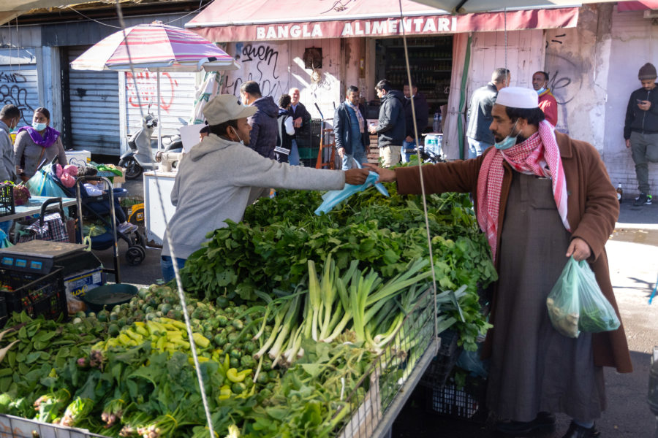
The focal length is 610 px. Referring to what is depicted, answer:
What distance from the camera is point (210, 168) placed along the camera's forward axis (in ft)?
12.0

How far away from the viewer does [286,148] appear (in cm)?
1110

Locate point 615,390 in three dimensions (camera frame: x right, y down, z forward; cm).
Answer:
(211, 126, 445)

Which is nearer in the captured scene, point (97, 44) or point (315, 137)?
point (97, 44)

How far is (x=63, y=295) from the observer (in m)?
3.28

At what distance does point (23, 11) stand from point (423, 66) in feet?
35.2

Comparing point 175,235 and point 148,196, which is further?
point 148,196

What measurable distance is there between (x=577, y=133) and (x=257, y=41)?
709 centimetres

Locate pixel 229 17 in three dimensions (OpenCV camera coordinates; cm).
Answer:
(-221, -446, 1342)

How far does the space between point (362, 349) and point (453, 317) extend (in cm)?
70

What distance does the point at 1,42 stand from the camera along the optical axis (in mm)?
17906

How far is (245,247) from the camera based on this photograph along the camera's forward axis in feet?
10.3

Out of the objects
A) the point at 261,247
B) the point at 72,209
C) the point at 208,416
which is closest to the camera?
the point at 208,416

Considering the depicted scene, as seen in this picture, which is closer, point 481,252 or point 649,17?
point 481,252

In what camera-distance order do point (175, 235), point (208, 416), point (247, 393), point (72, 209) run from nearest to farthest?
point (208, 416)
point (247, 393)
point (175, 235)
point (72, 209)

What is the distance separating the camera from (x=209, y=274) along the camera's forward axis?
3.15 m

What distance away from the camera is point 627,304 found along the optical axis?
6121mm

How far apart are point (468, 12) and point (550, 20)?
6.38 m

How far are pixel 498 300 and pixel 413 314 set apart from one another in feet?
4.02

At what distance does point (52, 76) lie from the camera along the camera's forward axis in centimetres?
1716

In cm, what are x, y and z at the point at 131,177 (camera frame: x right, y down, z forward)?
(-455, -95, 1398)

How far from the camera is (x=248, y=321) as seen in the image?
9.29 ft

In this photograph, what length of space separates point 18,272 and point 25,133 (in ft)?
16.4
